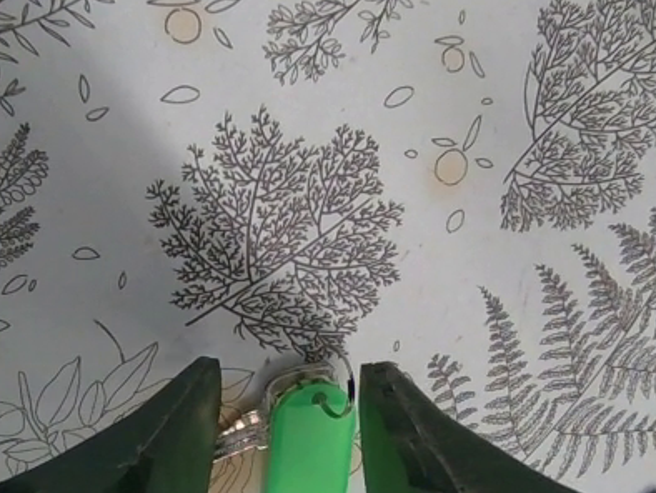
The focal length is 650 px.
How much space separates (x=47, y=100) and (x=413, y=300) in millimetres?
98

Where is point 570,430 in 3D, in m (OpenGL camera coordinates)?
(0.074, -0.056, -0.196)

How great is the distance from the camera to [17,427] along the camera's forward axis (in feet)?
0.462

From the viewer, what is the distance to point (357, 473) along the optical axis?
6.85 inches

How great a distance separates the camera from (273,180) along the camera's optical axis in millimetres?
151

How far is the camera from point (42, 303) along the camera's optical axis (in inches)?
5.44

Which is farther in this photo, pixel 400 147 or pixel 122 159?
pixel 400 147

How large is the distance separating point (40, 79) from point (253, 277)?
2.45 inches

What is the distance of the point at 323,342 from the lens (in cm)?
16.3

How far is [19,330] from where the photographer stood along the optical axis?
0.451 feet

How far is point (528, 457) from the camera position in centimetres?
19.3

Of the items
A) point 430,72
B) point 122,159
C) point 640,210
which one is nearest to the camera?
point 122,159

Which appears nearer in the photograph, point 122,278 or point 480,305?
point 122,278

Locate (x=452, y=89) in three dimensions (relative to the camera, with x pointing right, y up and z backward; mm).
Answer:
(30, 38, -162)

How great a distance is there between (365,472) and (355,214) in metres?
0.065

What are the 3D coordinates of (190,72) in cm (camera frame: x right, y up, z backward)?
(-3.0, 3.7, -14.0)

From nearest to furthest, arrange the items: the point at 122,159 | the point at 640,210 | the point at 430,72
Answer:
the point at 122,159
the point at 430,72
the point at 640,210

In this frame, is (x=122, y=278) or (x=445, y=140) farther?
(x=445, y=140)

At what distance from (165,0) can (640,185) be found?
0.447ft

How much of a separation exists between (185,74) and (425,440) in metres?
0.092

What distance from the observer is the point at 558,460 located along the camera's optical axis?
197 millimetres

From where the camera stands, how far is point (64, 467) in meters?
0.081

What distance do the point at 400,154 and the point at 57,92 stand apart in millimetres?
79
